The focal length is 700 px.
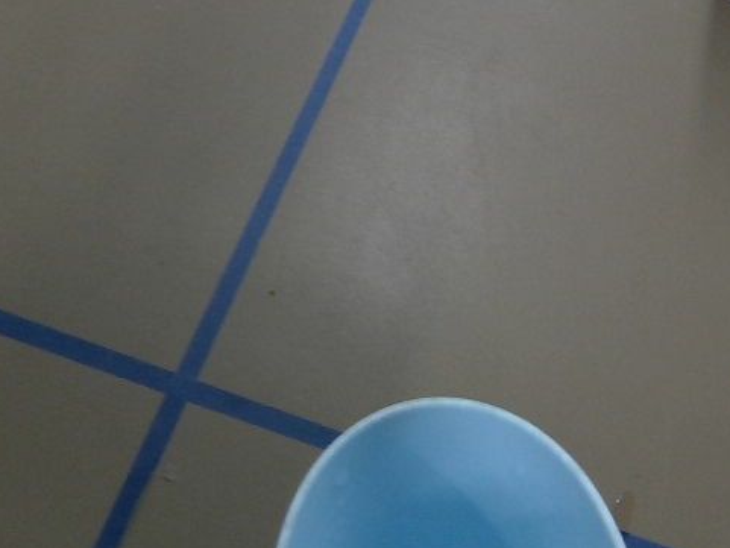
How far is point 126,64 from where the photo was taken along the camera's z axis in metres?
0.37

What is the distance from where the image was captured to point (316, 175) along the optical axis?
0.38m

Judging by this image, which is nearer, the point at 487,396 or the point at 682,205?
the point at 487,396

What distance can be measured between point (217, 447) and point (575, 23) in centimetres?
35.1

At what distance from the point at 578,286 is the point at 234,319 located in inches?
7.46

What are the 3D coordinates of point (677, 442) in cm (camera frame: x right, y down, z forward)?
(16.5, 8.9, 37.0)

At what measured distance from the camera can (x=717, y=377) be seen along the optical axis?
389 mm

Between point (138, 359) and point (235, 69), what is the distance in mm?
169

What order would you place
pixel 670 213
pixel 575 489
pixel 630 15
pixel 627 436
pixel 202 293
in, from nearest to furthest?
1. pixel 575 489
2. pixel 202 293
3. pixel 627 436
4. pixel 670 213
5. pixel 630 15

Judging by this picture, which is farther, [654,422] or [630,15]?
[630,15]

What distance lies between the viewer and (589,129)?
43.0cm

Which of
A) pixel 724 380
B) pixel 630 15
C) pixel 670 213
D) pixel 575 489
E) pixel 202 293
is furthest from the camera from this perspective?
pixel 630 15

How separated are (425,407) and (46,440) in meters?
0.21

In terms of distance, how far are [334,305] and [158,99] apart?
0.14 metres

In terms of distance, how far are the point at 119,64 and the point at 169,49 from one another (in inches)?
1.11

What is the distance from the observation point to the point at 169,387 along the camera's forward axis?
1.056ft

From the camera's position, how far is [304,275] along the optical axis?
355 mm

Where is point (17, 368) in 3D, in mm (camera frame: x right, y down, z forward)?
(-151, 41, 310)

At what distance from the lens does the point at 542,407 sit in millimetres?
359

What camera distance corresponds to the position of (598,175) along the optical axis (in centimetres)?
42.0

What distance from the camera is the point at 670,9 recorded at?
48.6cm

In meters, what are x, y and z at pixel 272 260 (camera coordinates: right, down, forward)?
(-0.047, -0.007, 0.354)

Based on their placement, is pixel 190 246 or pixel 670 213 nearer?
pixel 190 246
